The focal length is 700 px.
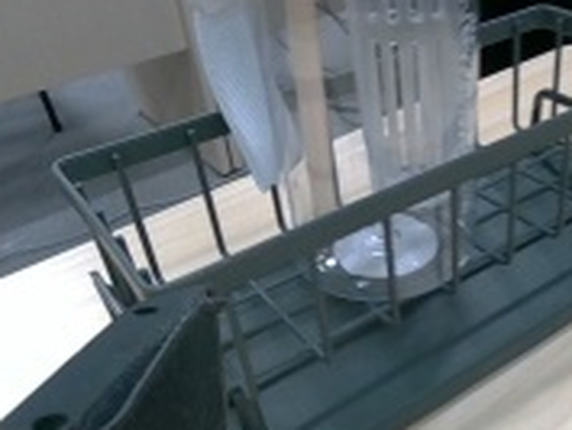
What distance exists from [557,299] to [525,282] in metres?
0.01

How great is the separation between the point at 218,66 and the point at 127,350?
181 mm

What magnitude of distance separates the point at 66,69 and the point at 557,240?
136.7 cm

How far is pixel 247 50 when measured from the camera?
0.24 metres

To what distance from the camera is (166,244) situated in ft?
1.29

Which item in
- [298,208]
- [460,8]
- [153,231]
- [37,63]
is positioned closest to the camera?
[460,8]

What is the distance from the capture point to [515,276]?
0.29 meters

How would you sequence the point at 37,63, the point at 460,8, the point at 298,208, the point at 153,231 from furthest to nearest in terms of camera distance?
the point at 37,63
the point at 153,231
the point at 298,208
the point at 460,8

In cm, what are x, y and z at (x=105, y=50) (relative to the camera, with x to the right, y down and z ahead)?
(-34.8, -32.6, 154.1)

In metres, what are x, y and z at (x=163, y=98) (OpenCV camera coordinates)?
(-0.300, -0.294, 1.931)

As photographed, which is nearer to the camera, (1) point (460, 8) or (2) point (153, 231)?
(1) point (460, 8)

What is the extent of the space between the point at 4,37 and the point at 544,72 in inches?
46.59

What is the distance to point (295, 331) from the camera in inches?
10.65

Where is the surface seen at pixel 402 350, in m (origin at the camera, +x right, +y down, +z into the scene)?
(0.045, 0.053, 0.267)

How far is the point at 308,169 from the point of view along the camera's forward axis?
238mm

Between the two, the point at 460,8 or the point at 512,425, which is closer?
the point at 460,8

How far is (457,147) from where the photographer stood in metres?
0.23

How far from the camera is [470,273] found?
0.29 meters

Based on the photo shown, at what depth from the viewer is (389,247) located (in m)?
0.22

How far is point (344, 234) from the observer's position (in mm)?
205

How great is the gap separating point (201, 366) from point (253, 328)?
183 millimetres

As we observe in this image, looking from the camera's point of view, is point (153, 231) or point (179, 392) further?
point (153, 231)
